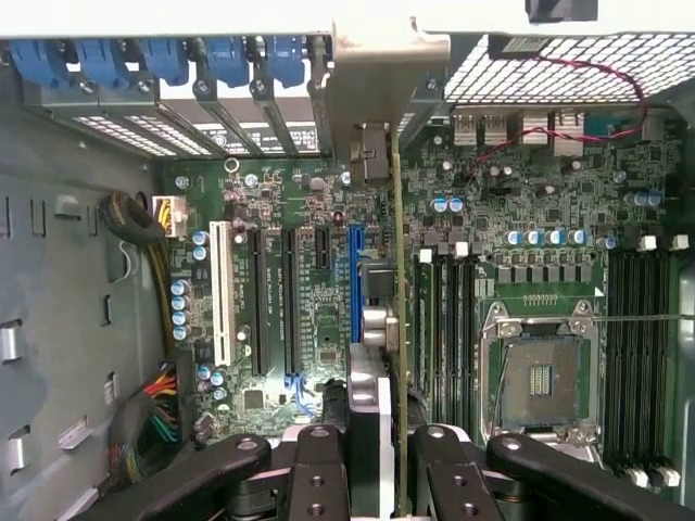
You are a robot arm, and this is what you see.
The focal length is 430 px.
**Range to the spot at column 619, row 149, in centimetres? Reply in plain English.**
I'd estimate 26.3 cm.

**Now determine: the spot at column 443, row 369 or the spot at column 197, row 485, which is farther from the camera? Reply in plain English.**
I think the spot at column 443, row 369.

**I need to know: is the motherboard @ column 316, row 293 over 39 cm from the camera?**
No

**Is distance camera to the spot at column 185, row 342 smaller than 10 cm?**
No

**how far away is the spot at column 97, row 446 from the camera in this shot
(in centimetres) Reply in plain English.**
Looks like 19.3 cm.

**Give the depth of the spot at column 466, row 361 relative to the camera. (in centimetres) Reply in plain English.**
I'd estimate 26.6 cm.

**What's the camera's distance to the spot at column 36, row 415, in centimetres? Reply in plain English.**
15.5 cm or so.

